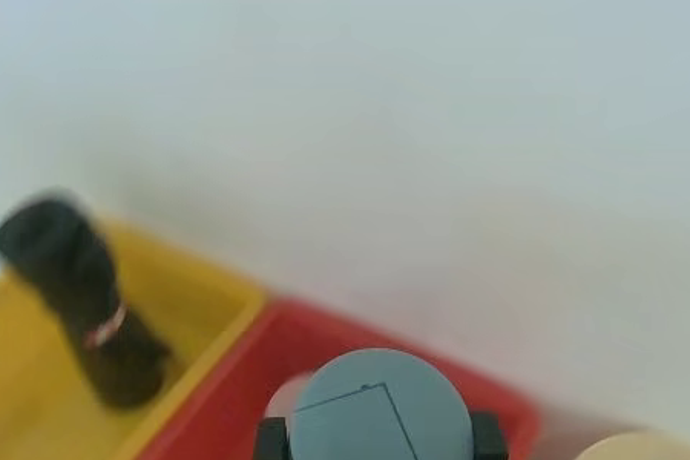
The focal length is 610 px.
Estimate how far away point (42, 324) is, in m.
0.440
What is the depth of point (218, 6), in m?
0.258
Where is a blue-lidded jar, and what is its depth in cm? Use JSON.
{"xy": [368, 454], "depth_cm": 16.1}
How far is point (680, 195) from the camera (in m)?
0.215
